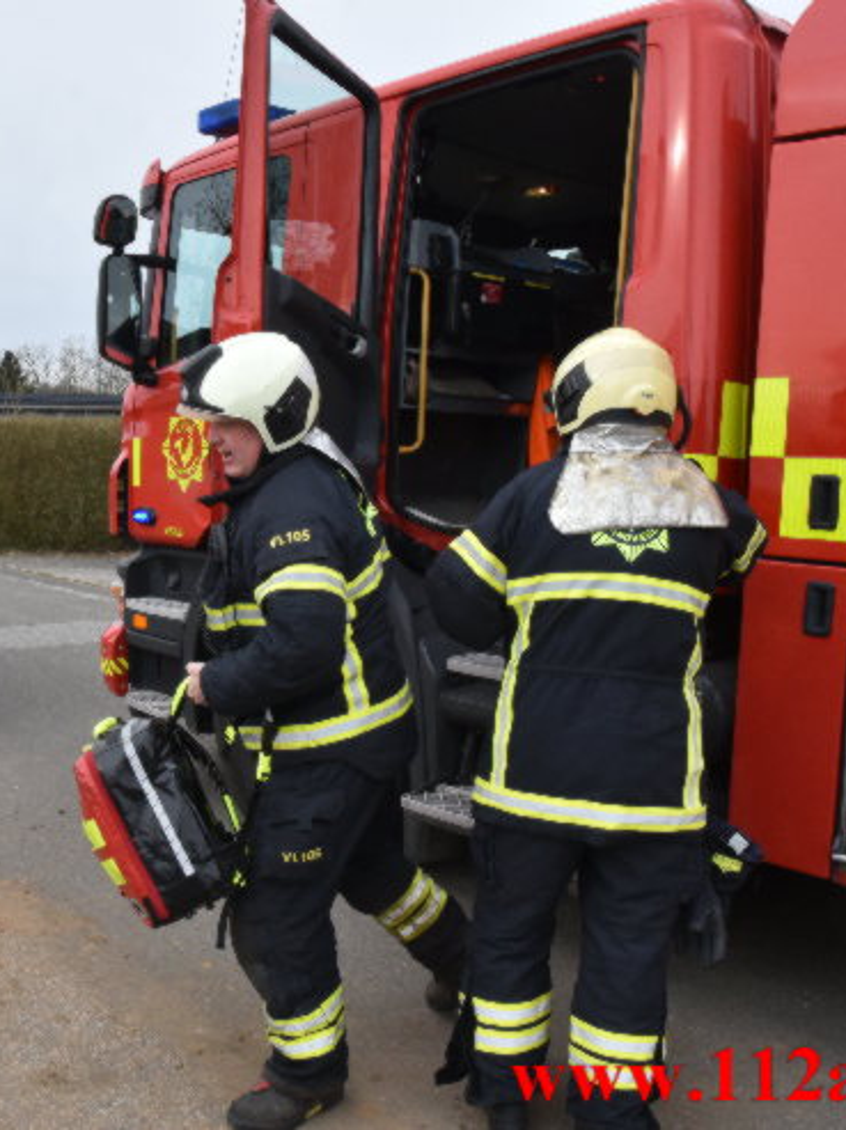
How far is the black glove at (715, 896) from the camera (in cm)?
251.8
